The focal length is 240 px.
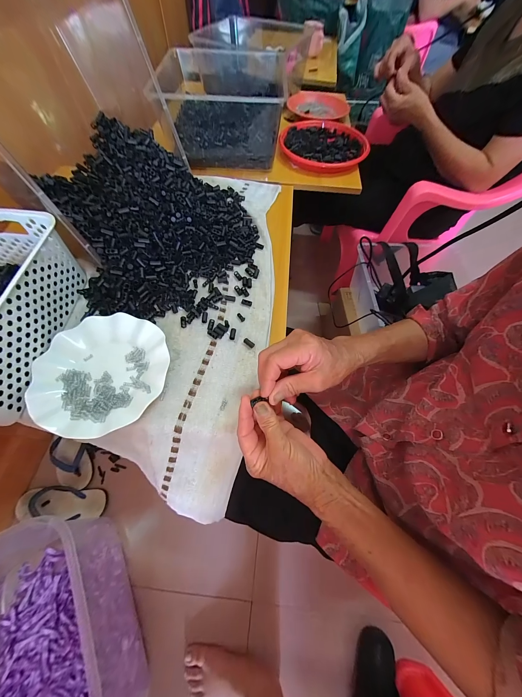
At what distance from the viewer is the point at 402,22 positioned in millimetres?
1118

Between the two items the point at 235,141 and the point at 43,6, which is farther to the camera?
the point at 235,141

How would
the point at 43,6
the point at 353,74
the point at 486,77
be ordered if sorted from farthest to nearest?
the point at 353,74 → the point at 486,77 → the point at 43,6

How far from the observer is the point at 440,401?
0.978ft

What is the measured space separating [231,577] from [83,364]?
678mm

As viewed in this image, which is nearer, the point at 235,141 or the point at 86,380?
the point at 86,380

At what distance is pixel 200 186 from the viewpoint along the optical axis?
0.51m

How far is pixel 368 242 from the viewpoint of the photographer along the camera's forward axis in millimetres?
702

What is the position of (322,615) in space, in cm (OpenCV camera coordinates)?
(15.5, 67.0, 61.3)

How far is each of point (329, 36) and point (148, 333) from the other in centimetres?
159.4

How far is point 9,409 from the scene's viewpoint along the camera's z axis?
1.035ft

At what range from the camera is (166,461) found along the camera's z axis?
0.36 metres

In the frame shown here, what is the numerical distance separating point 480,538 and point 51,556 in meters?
0.93

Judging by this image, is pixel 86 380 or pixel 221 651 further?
pixel 221 651

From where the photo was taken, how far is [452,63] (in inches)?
27.26

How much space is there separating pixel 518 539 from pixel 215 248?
519 millimetres

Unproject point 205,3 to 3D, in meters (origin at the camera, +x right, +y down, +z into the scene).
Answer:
(-0.186, -1.162, 0.821)

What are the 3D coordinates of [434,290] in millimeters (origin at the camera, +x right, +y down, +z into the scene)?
(494, -165, 694)

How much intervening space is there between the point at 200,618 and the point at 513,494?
0.76m

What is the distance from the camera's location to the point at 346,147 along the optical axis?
67.5cm

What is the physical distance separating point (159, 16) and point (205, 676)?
235.3cm

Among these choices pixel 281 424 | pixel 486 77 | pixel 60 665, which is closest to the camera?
pixel 281 424

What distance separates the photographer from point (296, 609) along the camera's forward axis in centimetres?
61.6
